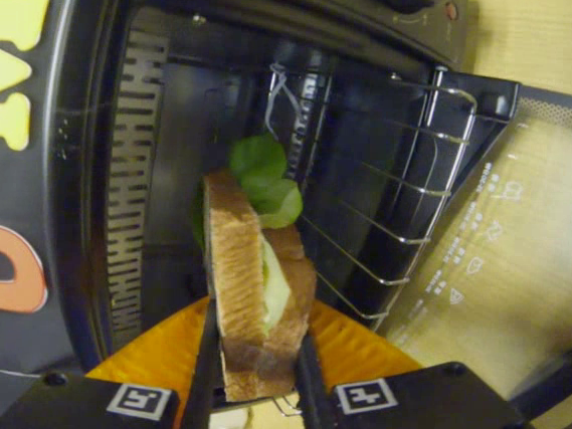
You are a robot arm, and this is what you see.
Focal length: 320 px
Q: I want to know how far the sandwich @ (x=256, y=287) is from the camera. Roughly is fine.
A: Roughly 101 mm
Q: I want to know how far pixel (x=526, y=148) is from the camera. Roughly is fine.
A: Roughly 119 mm
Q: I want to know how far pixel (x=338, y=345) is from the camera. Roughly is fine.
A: Roughly 101 mm
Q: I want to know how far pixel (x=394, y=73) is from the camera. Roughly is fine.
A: Roughly 131 mm
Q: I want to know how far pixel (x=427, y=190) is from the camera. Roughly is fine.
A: Roughly 143 mm
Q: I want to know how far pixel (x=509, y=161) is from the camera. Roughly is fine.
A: Roughly 128 mm
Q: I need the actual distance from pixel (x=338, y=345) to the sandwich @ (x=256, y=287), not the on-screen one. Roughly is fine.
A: Roughly 37 mm
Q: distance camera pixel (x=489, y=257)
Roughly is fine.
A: Roughly 140 mm
